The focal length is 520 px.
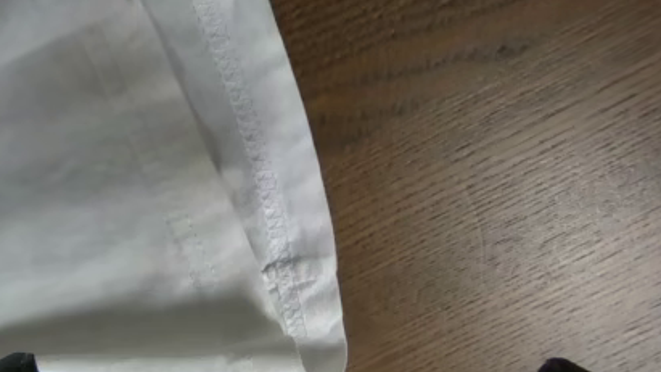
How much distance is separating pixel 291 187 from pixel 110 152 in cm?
5.4

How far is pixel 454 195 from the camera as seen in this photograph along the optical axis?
166 mm

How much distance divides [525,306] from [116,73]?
15.0 centimetres

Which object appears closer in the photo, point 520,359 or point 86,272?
point 86,272

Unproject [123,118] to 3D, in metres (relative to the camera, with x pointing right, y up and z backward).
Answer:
(-0.060, 0.019, -0.145)

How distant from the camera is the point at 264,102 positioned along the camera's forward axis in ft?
0.491

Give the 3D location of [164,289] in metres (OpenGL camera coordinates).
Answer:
(-0.053, -0.033, -0.162)

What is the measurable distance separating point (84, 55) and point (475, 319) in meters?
0.148

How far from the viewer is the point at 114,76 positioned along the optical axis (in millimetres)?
142

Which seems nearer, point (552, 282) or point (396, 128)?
point (396, 128)

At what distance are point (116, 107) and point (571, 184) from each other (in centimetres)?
14.1

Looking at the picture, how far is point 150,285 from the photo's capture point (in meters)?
0.161

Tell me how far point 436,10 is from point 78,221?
0.122 metres

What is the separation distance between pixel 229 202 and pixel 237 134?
0.021 metres

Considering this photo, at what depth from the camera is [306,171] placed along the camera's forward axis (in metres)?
0.157

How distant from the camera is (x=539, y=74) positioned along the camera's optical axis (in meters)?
0.159

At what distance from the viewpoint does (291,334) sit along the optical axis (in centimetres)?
17.2

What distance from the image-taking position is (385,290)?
0.172 meters

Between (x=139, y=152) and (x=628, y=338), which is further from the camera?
(x=628, y=338)

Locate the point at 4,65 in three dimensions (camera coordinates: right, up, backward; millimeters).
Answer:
(-90, 33, -137)

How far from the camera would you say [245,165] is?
15.4 centimetres
